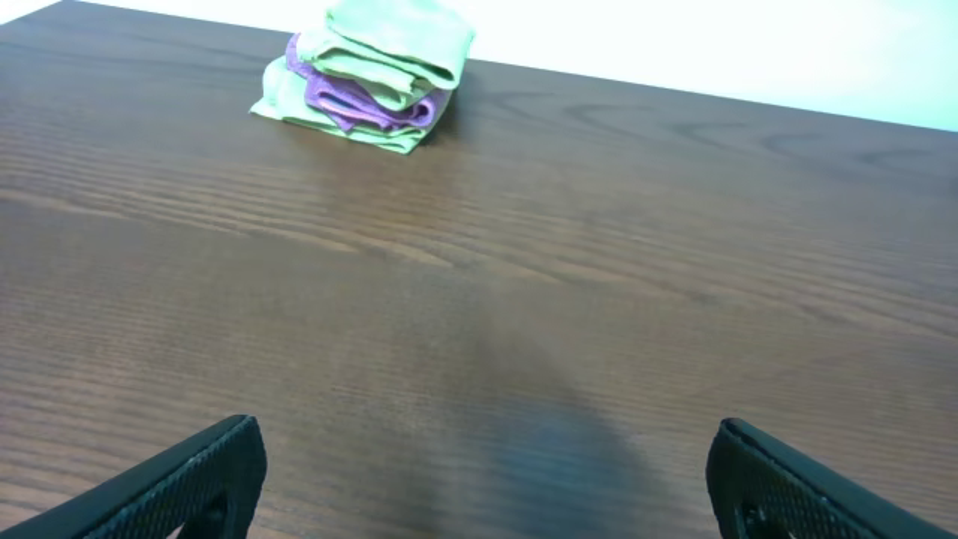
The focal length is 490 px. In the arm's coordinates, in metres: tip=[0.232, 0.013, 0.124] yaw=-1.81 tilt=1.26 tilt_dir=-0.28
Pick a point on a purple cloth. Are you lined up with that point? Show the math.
Purple cloth: pixel (357, 102)
Spot straight below the gripper: below the picture
Gap right in the picture ~ -0.089 m
Gap up in the picture ~ 0.325 m
Picture right, in the arm's axes = (cos(yaw), sin(yaw)) = (cos(-1.81), sin(-1.81)) = (-0.237, -0.972)
Picture up, in the arm's axes = (-sin(yaw), cos(yaw)) = (0.972, -0.237)
Move = gap right * picture right + gap up * picture up = -0.089 * (-0.237, -0.972) + 0.325 * (0.972, -0.237) = (0.337, 0.009) m
Goal = tip + move = (0.232, 0.013) + (0.337, 0.009) = (0.569, 0.022) m
Distance to move = sqrt(0.337**2 + 0.009**2) = 0.337 m
Lined up (within 0.02 m)? 0.337 >= 0.02, so no
